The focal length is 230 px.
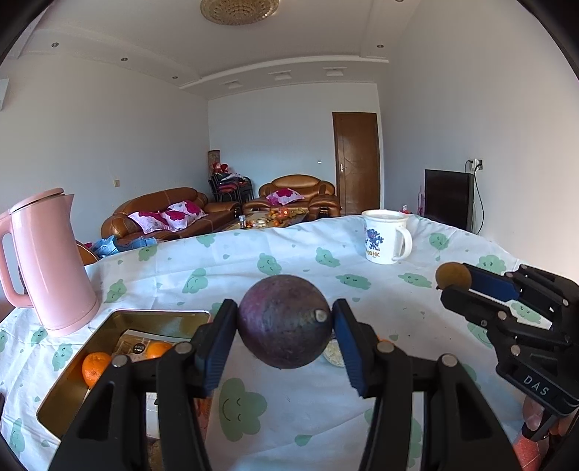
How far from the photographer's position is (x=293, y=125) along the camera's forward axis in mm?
4081

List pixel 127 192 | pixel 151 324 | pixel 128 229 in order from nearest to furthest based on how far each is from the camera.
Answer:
pixel 151 324 < pixel 128 229 < pixel 127 192

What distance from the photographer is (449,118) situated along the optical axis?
1.484 m

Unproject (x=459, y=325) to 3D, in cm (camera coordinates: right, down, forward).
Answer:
(22.6, 11.6, 21.8)

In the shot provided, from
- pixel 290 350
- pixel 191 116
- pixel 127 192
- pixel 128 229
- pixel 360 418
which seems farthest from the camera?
pixel 191 116

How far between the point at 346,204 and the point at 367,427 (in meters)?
4.411

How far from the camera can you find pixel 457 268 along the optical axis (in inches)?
4.98

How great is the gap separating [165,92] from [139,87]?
0.632 m

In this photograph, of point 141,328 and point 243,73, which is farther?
point 243,73

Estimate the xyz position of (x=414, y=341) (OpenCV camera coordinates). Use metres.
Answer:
(0.147, 0.121, 0.213)

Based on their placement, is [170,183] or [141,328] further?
[170,183]

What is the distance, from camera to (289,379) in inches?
7.33

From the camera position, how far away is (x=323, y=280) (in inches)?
14.75

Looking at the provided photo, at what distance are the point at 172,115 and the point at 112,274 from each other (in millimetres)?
3899

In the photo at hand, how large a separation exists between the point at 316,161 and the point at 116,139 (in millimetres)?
3471

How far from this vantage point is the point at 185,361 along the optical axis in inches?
2.56

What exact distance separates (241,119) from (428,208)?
12.906 ft

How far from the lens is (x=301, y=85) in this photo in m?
3.819

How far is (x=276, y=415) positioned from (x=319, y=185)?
153.69 inches

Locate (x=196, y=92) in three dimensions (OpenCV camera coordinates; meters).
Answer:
(-1.836, -2.889, 3.585)

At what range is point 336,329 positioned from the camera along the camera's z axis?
102 millimetres

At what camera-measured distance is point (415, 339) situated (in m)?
0.215
